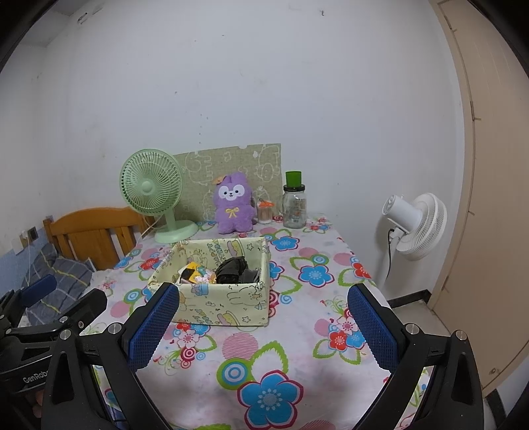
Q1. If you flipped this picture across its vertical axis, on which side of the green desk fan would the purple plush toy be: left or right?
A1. left

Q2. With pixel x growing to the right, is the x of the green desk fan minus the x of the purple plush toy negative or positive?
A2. negative

